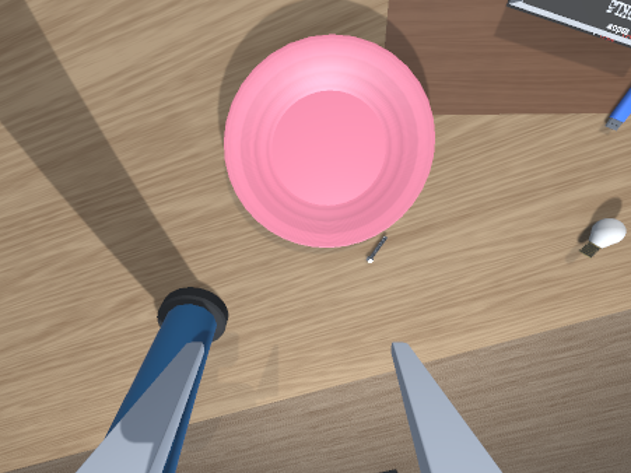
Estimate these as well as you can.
(1) I want to know how far the bolt at x=371, y=258 is from the camera. Report lengths in centimetres.
Solution: Approx. 42.1cm.
(2) I want to know how far the plug at x=627, y=104 is from the camera. Report lengths in centimetres.
Solution: Approx. 33.9cm.
(3) I want to know how far the plate at x=329, y=140 is from the camera. Report lengths in centimetres.
Solution: Approx. 35.0cm.
